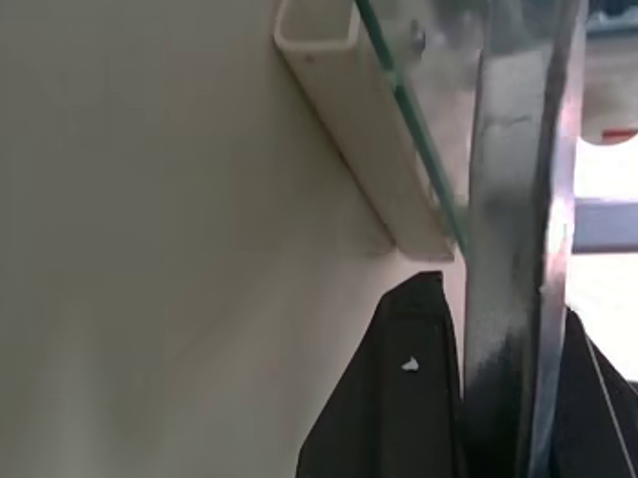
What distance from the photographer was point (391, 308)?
0.271 ft

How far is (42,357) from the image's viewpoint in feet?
0.383

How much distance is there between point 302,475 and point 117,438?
76mm

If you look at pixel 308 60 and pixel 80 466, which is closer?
pixel 80 466

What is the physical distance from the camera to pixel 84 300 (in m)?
0.125

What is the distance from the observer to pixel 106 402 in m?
0.129

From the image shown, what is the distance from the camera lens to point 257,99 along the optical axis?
0.182 metres

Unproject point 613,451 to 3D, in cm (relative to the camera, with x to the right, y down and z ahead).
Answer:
(2.6, 1.9, 6.1)

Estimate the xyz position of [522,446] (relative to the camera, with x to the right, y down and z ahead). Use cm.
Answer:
(1.8, 1.8, 6.1)

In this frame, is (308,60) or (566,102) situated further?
(308,60)

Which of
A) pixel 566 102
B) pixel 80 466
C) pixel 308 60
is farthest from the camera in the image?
pixel 308 60

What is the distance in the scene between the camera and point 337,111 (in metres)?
0.213

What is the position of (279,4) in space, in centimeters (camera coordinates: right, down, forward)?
(-1.1, -6.4, 19.5)

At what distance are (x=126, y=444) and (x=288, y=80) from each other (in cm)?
10.7

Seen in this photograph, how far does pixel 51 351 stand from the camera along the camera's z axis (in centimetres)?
11.8

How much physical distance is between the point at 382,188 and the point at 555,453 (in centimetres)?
19.4

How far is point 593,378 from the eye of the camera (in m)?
0.068

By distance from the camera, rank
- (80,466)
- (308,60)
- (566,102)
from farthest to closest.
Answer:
(308,60) → (80,466) → (566,102)

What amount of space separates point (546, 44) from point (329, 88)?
0.143m

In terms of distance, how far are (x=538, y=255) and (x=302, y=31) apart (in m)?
0.159

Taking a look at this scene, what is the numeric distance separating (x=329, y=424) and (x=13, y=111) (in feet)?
0.239

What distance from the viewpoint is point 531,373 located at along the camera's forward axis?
0.199 feet
